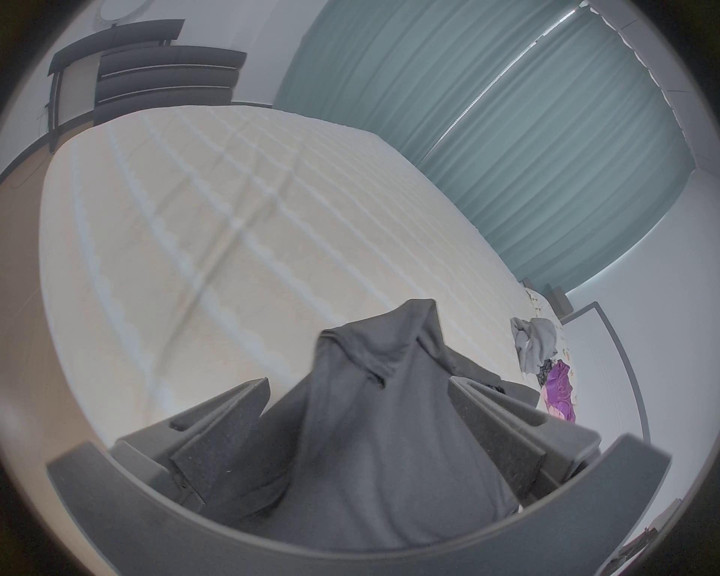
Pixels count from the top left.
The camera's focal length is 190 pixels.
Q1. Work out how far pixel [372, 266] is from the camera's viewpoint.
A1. Looks like 287 mm.

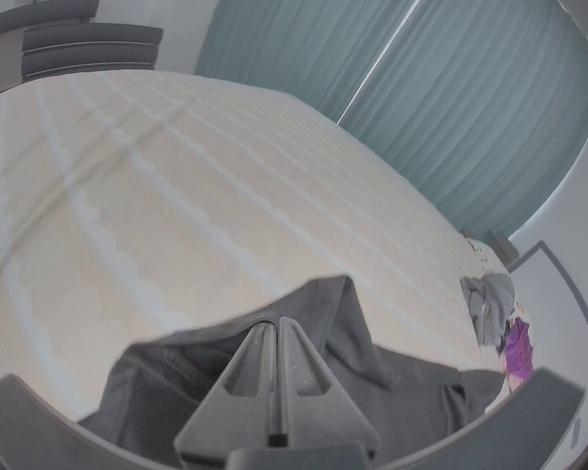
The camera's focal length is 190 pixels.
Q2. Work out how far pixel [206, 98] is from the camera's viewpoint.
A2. Looks like 357 mm.

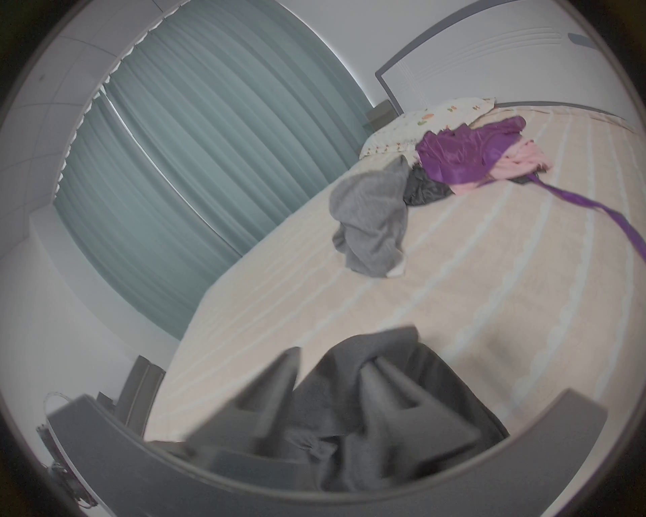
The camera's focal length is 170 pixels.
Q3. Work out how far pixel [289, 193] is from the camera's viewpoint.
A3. Looks like 1368 mm.

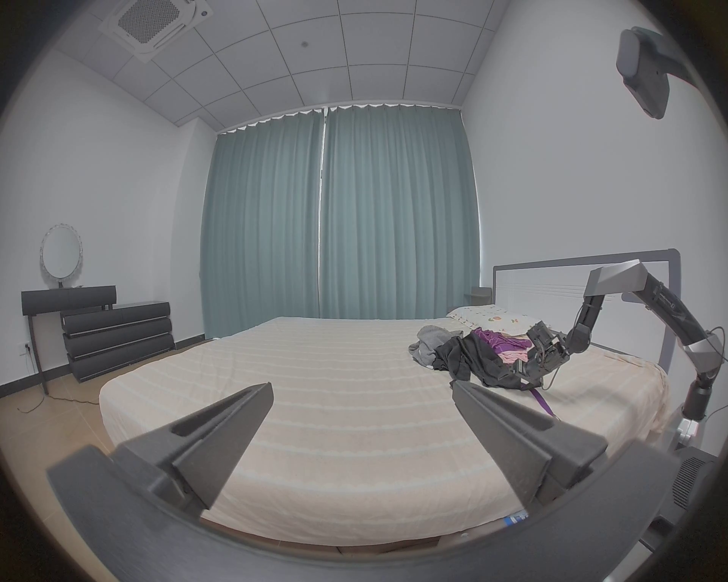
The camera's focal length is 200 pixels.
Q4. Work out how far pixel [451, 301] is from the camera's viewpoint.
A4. Looks like 1966 mm.

